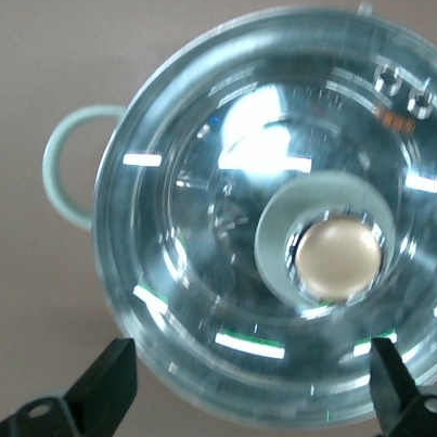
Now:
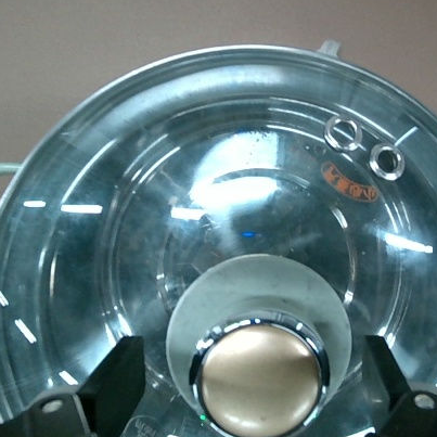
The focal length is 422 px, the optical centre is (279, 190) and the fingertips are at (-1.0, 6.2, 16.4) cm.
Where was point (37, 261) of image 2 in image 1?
[134, 193]
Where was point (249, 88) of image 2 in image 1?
[309, 41]
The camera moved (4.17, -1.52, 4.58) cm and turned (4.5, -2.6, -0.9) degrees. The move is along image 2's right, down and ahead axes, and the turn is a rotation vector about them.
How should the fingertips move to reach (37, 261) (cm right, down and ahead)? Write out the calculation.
Match in image 1: (134, 193)
Lens distortion: small
Corrected for the turn = (134, 193) rotated by (-4.5, 2.6, 0.9) degrees = (154, 224)
Disparity in x = 154 - 37 = 117 px
Pixels from centre = 154 - 279 = -125 px
Depth = (focal length * move right - pixels from centre * move ahead) / disparity = (422 * 4.17 - (-125) * 4.58) / 117 = (1759.74 - (-572.5)) / 117 = 2332.24 / 117 = 19.9 cm
Right of the camera: about -11.6 cm
Down from the camera: about 3.4 cm
Offset = (right, down, depth) - fingertips = (-11.6, 3.4, 19.9) - (-1.0, 6.2, 16.4) = (-10.6, -2.8, 3.5) cm
Is that point where the fingertips would close? no
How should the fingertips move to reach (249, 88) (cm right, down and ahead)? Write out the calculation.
Match in image 1: (309, 41)
Lens distortion: small
Corrected for the turn = (309, 41) rotated by (-4.5, 2.6, 0.9) degrees = (329, 77)
Disparity in x = 329 - 249 = 80 px
Pixels from centre = 329 - 279 = 50 px
Depth = (focal length * move right - pixels from centre * move ahead) / disparity = (422 * 4.17 - 50 * 4.58) / 80 = (1759.74 - 229) / 80 = 1530.74 / 80 = 19.1 cm
Right of the camera = (x - centre x) * depth / focal length = (249 - 279) * 19.1 / 422 = -1.4 cm
Down from the camera = (y - centre y) * depth / focal length = (88 - 190) * 19.1 / 422 = -4.6 cm
Offset = (right, down, depth) - fingertips = (-1.4, -4.6, 19.1) - (-1.0, 6.2, 16.4) = (-0.4, -10.8, 2.7) cm
Is that point where the fingertips would close? no
